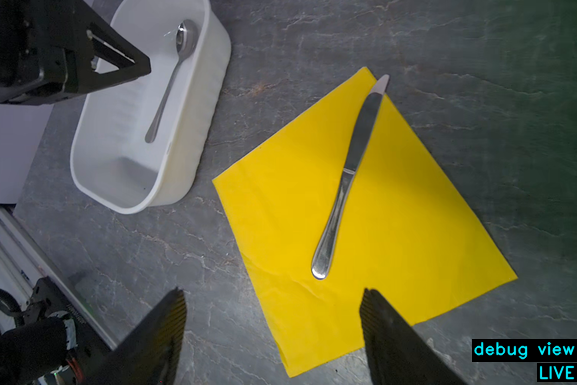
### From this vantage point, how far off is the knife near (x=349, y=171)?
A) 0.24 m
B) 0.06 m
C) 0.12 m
A) 0.24 m

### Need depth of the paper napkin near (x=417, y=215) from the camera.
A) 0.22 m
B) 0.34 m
A) 0.22 m

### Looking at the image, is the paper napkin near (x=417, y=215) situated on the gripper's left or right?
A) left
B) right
B) right

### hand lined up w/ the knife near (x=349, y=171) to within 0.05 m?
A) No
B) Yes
A) No

